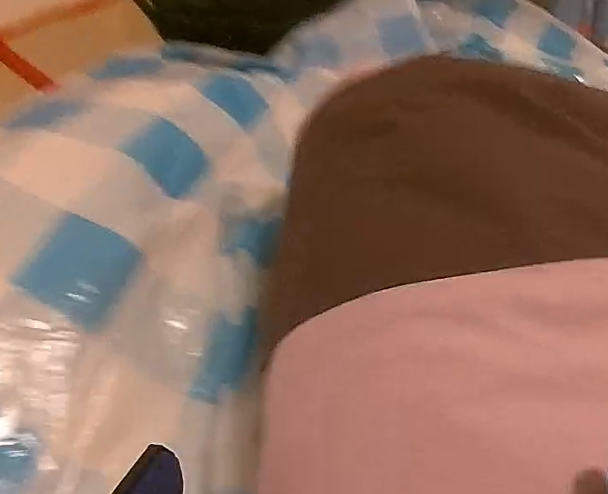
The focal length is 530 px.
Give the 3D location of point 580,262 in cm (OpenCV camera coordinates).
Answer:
(8.3, 0.4, 14.6)

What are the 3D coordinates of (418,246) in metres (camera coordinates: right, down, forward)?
(0.036, 0.000, 0.169)

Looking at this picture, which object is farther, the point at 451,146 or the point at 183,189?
the point at 183,189

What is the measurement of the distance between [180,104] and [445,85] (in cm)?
24.4

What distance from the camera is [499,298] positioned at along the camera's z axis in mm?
144

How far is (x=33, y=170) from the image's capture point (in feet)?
1.02

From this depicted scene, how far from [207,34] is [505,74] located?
47.0cm

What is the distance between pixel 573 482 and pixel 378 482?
48 millimetres

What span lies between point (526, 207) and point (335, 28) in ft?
1.87

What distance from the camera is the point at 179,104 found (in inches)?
16.00

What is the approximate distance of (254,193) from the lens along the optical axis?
0.39m

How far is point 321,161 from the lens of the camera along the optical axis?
0.23m

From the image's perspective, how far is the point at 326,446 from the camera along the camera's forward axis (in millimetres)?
134

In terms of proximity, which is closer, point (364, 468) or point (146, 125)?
point (364, 468)

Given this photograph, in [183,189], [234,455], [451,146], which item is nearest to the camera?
[451,146]

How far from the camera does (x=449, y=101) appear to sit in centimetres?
21.5

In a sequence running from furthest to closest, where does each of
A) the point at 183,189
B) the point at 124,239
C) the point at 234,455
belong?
the point at 183,189 → the point at 124,239 → the point at 234,455

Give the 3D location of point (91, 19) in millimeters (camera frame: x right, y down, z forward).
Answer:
(-239, -251, 519)

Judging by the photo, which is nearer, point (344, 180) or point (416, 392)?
point (416, 392)

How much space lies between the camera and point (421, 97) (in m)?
0.22

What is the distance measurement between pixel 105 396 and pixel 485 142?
21.6 cm

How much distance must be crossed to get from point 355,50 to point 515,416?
600 millimetres

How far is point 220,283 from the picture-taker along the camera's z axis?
0.33 metres
